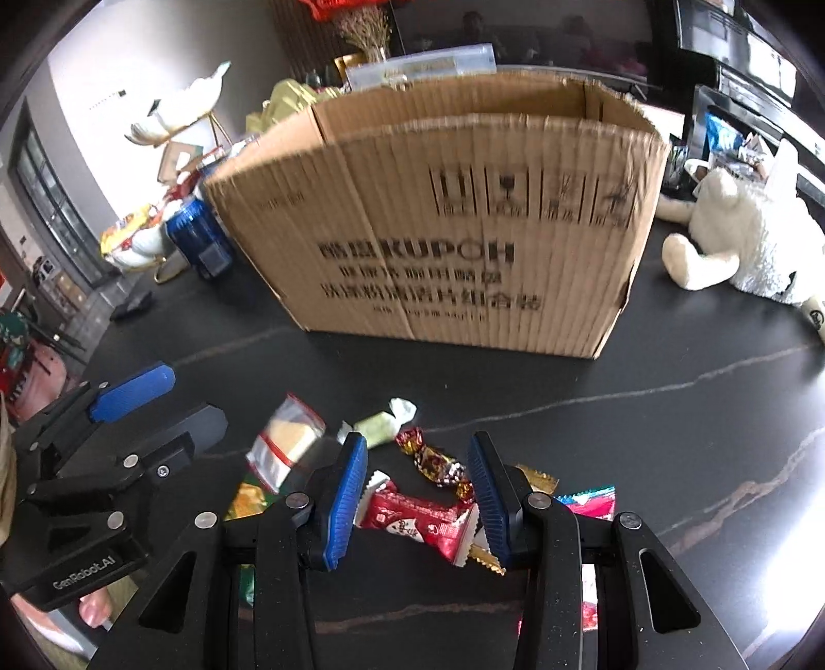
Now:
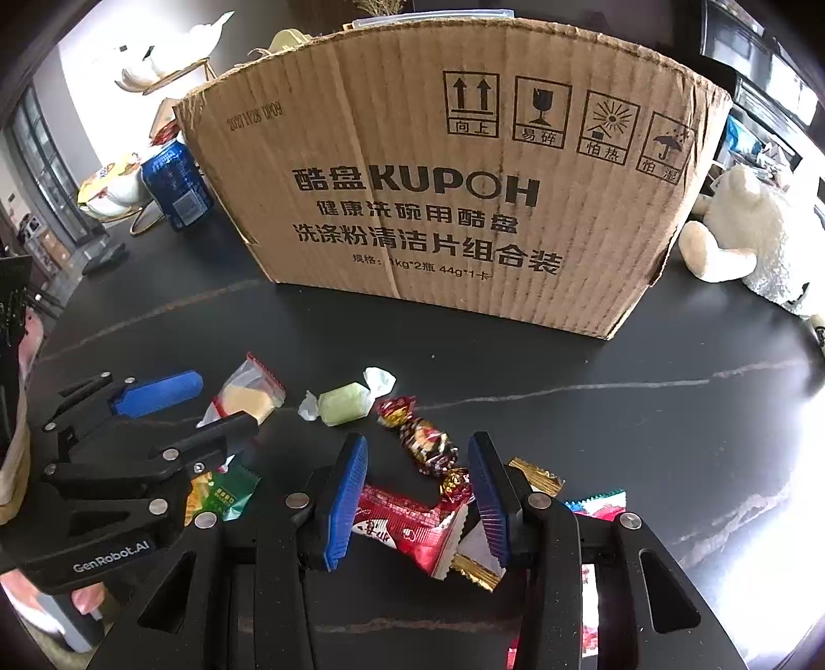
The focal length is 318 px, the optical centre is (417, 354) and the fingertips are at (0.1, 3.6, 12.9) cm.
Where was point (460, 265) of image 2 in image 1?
[461, 311]
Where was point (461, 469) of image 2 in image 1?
[467, 480]
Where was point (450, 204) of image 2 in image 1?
[446, 266]
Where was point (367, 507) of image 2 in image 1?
[398, 510]
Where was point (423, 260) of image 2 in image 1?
[430, 309]
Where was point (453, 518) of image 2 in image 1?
[468, 515]
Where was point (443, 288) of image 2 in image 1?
[449, 329]
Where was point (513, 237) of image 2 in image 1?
[500, 286]
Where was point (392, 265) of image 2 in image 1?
[405, 313]
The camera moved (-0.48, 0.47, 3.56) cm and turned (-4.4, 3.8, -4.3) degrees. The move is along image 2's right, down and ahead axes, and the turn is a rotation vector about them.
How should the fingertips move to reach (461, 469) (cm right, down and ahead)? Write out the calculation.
Match in image 1: (467, 480)
Lens distortion: too large to triangulate
Estimated depth ≈ 13.2 cm
Right of the camera ≈ 1.9 cm
Down from the camera ≈ 5.0 cm
From the fingertips = (right, down, depth) - fingertips = (1.9, 5.0, 13.2) - (0.1, 3.6, 12.9) = (1.8, 1.4, 0.3) cm
Between the fingers? maybe
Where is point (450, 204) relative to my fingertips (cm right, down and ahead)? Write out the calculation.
Match in image 1: (446, 266)
Lens distortion: too large to triangulate
Estimated depth ≈ 11.6 cm
Right of the camera ≈ 1.3 cm
Down from the camera ≈ -6.0 cm
From the fingertips = (right, down, depth) - fingertips = (1.3, -6.0, 11.6) - (0.1, 3.6, 12.9) = (1.2, -9.6, -1.3) cm
Between the fingers? no
